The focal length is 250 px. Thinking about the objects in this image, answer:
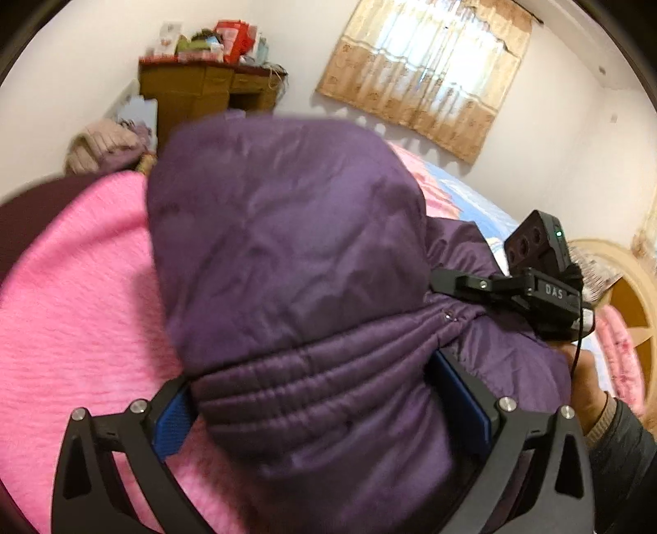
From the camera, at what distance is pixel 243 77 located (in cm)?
124.9

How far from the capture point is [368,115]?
1.701 meters

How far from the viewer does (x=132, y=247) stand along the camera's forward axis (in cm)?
17.4

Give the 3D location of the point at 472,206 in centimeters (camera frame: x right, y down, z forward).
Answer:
(60.0, -29.2, 84.2)

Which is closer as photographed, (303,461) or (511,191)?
(303,461)

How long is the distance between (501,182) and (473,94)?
82.0 cm

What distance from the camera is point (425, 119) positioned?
5.124 feet

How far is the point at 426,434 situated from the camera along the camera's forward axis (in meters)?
0.076

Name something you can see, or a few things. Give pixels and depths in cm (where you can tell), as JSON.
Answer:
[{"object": "wooden headboard", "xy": [628, 304]}, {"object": "purple padded jacket", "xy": [288, 255]}, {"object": "curtained window", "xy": [427, 66]}, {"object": "wooden desk", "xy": [205, 90], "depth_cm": 99.7}, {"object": "pink bed blanket", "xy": [74, 321]}]

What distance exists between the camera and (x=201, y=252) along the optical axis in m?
0.081

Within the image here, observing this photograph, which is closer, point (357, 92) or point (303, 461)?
point (303, 461)

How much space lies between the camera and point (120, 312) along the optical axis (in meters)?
0.136

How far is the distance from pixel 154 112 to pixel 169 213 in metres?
1.449

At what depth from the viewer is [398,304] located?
9.3 centimetres

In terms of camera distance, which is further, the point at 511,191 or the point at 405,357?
the point at 511,191

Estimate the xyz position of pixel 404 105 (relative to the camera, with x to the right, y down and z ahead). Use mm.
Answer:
(648, -1343, 1532)

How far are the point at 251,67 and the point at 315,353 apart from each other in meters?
1.963

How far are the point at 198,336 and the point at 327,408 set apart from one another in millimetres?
48
